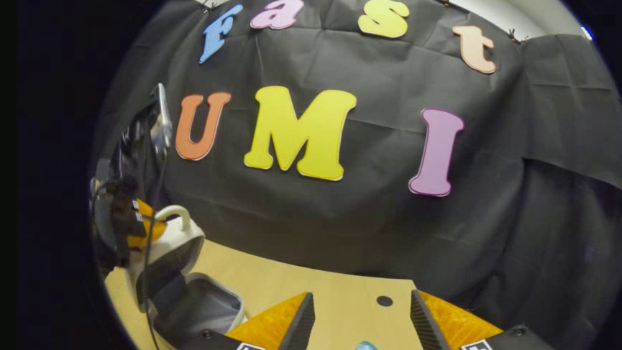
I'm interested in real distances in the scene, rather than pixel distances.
The spot at pixel (485, 265) and the spot at pixel (408, 135) are 67.0 cm apart.
The camera's distance to the spot at pixel (238, 268) comes out to 72.8 cm.
From the viewpoint of this photo, the spot at pixel (485, 265) is 68.7 cm away.
The z-distance from the camera to the spot at pixel (272, 69) is 78.0 cm.
The spot at pixel (408, 135) lies at roughly 67.8 cm from the camera.
